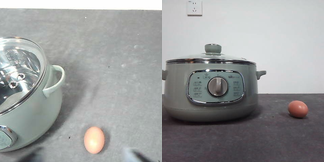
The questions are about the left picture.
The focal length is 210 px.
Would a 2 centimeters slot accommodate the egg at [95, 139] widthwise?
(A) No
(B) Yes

A

